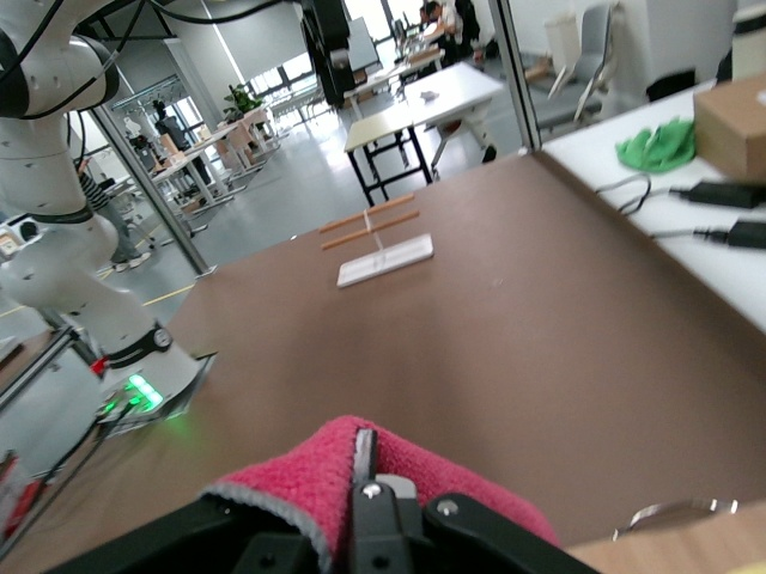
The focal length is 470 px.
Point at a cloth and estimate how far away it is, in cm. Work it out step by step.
Position in the image: (658, 152)
Endpoints: (653, 134), (666, 170)
Apparent size = sqrt((666 - 653)**2 + (170 - 134)**2) = 38 px
Actual size ~ 8.8 cm
Depth = focal length * actual size / apparent size = 470 * 8.8 / 38 = 108.8 cm
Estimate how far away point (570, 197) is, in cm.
105.1
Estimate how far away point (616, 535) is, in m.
0.43
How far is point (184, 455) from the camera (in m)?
0.79
